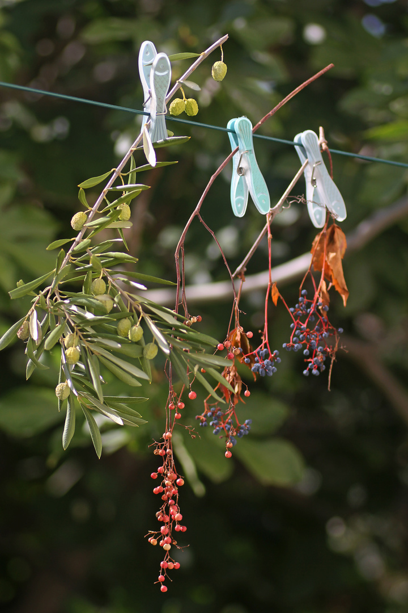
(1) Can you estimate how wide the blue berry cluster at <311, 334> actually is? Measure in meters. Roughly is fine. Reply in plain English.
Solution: The real width of the blue berry cluster at <311, 334> is roughly 0.04 meters.
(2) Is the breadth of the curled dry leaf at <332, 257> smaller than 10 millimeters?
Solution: No.
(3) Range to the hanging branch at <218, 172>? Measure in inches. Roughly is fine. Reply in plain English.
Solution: The distance between the lens and the hanging branch at <218, 172> is 24 inches.
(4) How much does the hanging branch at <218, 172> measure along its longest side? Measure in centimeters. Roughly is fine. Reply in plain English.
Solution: Measured along its longest side, the hanging branch at <218, 172> is about 21 centimeters.
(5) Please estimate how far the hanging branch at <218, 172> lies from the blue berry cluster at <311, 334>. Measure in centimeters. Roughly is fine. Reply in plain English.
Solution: Taking depth into account, the hanging branch at <218, 172> and the blue berry cluster at <311, 334> are 14 centimeters apart.
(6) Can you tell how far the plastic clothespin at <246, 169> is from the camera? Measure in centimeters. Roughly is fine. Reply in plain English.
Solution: In camera coordinates, the plastic clothespin at <246, 169> has a depth of 64 centimeters.
